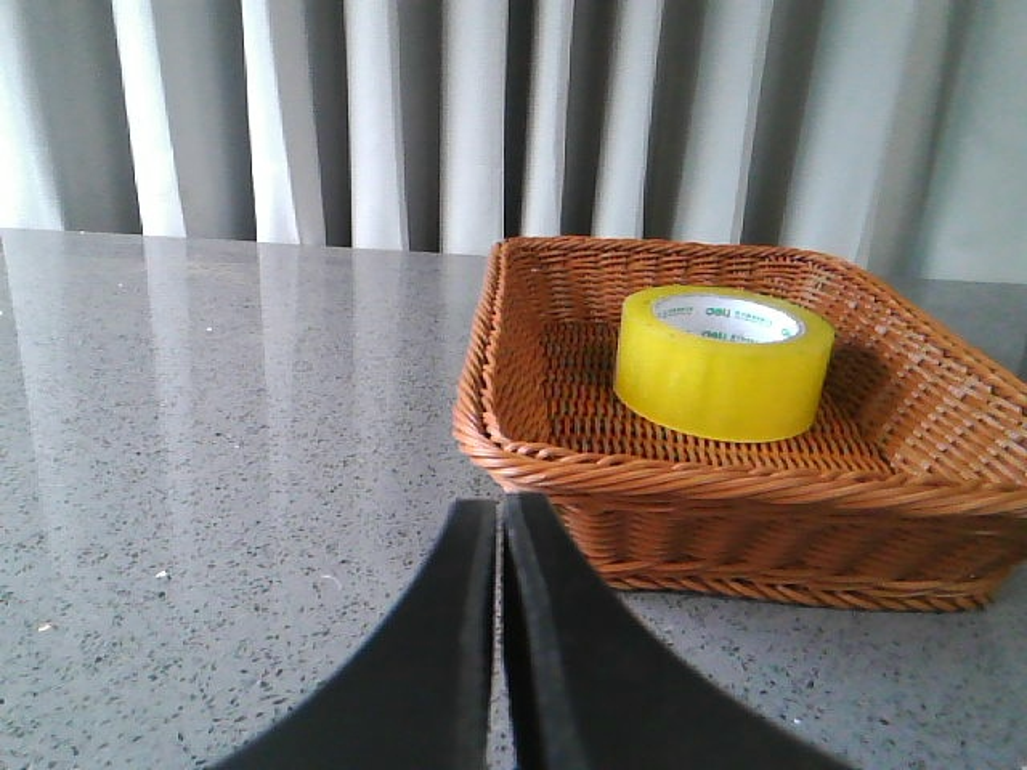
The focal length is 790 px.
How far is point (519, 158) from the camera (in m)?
0.762
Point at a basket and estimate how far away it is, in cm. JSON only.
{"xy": [530, 457], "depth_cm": 26.8}
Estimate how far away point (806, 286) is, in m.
0.549
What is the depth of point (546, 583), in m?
0.086
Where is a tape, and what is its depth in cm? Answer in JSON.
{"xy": [724, 363], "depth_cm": 39.5}
